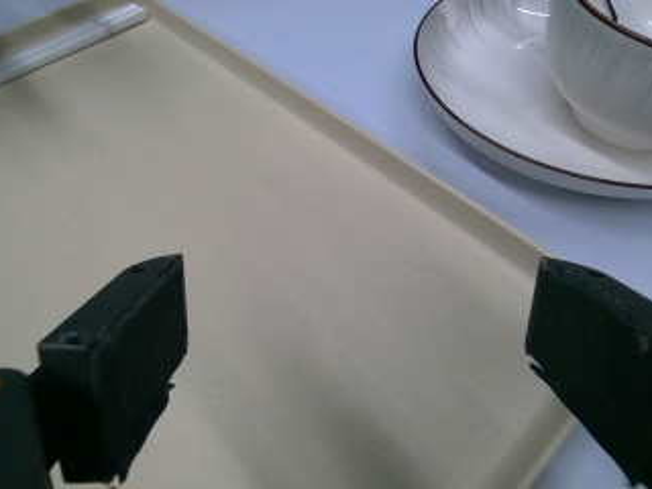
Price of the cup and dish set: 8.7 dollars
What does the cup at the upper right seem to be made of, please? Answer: Glazed ceramic
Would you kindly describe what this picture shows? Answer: Two black gripper fingers are held over a shallow beige tray, with a white cup on a dark-rimmed dish beside it on a pale surface.
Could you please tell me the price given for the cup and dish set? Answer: 8.7 dollars
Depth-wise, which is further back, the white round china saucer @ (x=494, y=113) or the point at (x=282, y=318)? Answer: the white round china saucer @ (x=494, y=113)
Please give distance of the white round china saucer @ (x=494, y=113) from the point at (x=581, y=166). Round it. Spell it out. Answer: five centimetres
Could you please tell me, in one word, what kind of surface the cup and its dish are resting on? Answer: Table
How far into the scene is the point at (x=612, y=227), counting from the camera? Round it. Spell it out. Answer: twenty centimetres
